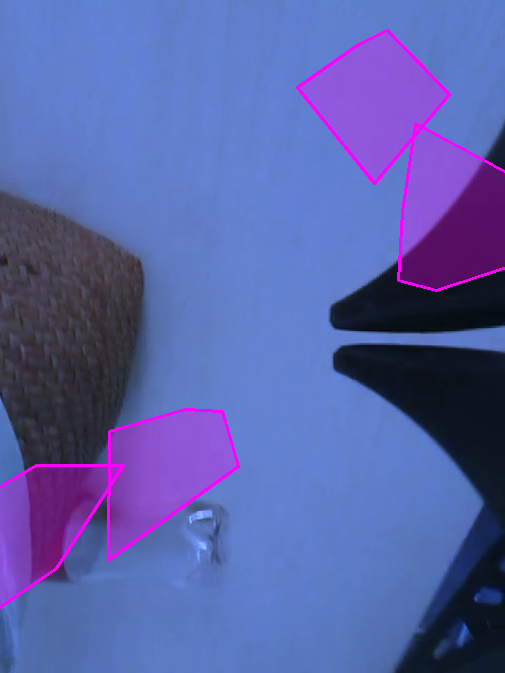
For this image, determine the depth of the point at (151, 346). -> 37.6 centimeters.
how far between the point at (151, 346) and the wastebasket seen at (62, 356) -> 13.3 centimeters.
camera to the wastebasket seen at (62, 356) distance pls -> 24.5 centimeters.
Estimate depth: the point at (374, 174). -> 29.4 centimeters.
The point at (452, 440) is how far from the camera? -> 7.0 centimeters.
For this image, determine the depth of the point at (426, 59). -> 26.6 centimeters.
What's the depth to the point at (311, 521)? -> 41.3 centimeters.
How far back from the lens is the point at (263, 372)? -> 36.5 centimeters.
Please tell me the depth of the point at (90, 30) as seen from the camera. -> 29.5 centimeters.
